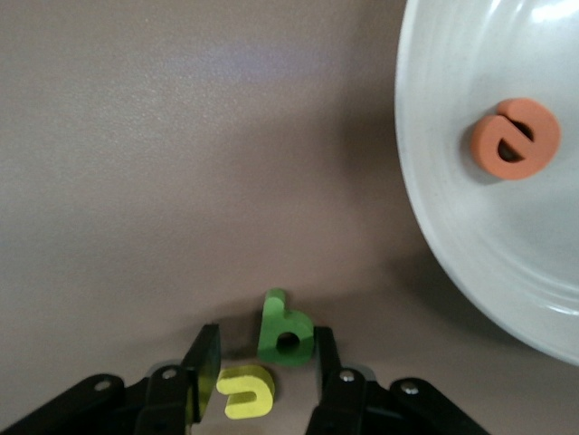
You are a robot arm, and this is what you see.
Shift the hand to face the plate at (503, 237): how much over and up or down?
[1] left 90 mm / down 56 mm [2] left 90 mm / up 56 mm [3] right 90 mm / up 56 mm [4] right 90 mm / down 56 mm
3

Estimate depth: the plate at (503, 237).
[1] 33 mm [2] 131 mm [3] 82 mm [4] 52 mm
2

